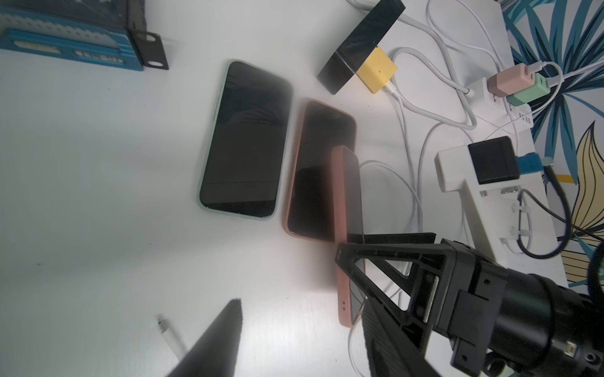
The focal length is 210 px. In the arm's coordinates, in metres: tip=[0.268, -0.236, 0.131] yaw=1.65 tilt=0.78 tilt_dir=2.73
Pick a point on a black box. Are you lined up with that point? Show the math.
Black box: at (359, 42)
Where the gripper would land if lowered straight down: (249, 268)
Error right in the picture ~ 0.101 m
Error up in the picture ~ 0.226 m
Picture right, in the arm's axes = (cos(yaw), sin(yaw)) = (cos(1.65), sin(1.65)) = (-0.079, 0.997)
Picture up, in the arm's axes = (-sin(yaw), cos(yaw)) = (-0.997, -0.079)
Move = error right * picture right + error up * picture up = 0.101 * (-0.079, 0.997) + 0.226 * (-0.997, -0.079) = (-0.233, 0.083) m
Target = tip + move = (0.268, -0.236) + (-0.233, 0.083) = (0.035, -0.153) m
Length of the move = sqrt((-0.233)**2 + 0.083**2) = 0.247 m
Lined up (within 0.02 m)? 0.247 >= 0.02, so no
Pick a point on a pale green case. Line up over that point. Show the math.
Pale green case: at (246, 137)
Where the gripper would land if lowered straight down: (249, 268)
Error right in the picture ~ -0.010 m
Error up in the picture ~ 0.117 m
Picture right, in the arm's axes = (cos(yaw), sin(yaw)) = (cos(1.65), sin(1.65)) = (-0.079, 0.997)
Picture up, in the arm's axes = (-sin(yaw), cos(yaw)) = (-0.997, -0.079)
Move = error right * picture right + error up * picture up = -0.010 * (-0.079, 0.997) + 0.117 * (-0.997, -0.079) = (-0.116, -0.019) m
Target = tip + move = (0.268, -0.236) + (-0.116, -0.019) = (0.152, -0.255) m
Length of the move = sqrt((-0.116)**2 + (-0.019)**2) = 0.118 m
Already lined up (within 0.02 m)? 0.118 >= 0.02, so no
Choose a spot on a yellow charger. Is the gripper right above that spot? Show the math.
Yellow charger: at (377, 70)
Where the gripper would land if lowered straight down: (249, 268)
Error right in the picture ~ 0.147 m
Error up in the picture ~ 0.223 m
Picture right, in the arm's axes = (cos(yaw), sin(yaw)) = (cos(1.65), sin(1.65)) = (-0.079, 0.997)
Picture up, in the arm's axes = (-sin(yaw), cos(yaw)) = (-0.997, -0.079)
Move = error right * picture right + error up * picture up = 0.147 * (-0.079, 0.997) + 0.223 * (-0.997, -0.079) = (-0.234, 0.129) m
Target = tip + move = (0.268, -0.236) + (-0.234, 0.129) = (0.034, -0.107) m
Length of the move = sqrt((-0.234)**2 + 0.129**2) = 0.267 m
Lined up (within 0.02 m)? 0.267 >= 0.02, so no
